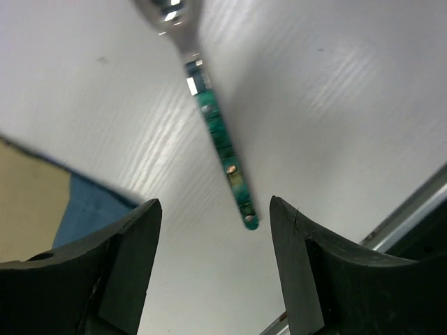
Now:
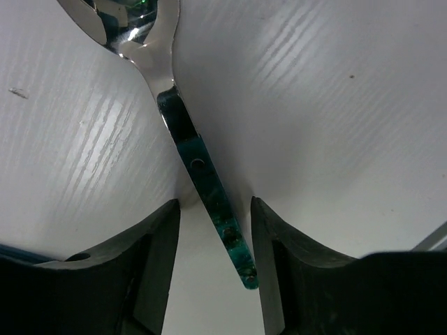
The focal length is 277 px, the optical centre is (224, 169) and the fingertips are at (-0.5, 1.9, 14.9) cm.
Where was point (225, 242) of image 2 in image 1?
[229, 178]
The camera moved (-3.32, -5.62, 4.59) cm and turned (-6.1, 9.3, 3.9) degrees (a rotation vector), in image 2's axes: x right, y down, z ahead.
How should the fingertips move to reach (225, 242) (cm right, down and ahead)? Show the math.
In image 1: (229, 178)
Lens distortion: small
With the camera's turn undone = (229, 178) rotated by (6.1, -9.3, -3.9) degrees = (183, 150)
Parallax in y = 150 − 242 = -92 px
Pixels from centre = 150 − 169 = -19 px
Depth = (focal length × move down − pixels from centre × move ahead) / parallax = (277 × (-5.62) − (-19) × 4.59) / (-92) = (-1556.74 − (-87.21)) / (-92) = -1469.53 / (-92) = 16.0 cm
Right of the camera = (x − centre x) × depth / focal length = (225 − 224) × 16.0 / 277 = 0.1 cm
Down from the camera = (y − centre y) × depth / focal length = (242 − 169) × 16.0 / 277 = 4.2 cm
Offset = (right, down, depth) − fingertips = (0.1, 4.2, 16.0) − (-0.5, 1.9, 14.9) = (0.6, 2.3, 1.1) cm
Would closing now pinch that exact spot? no
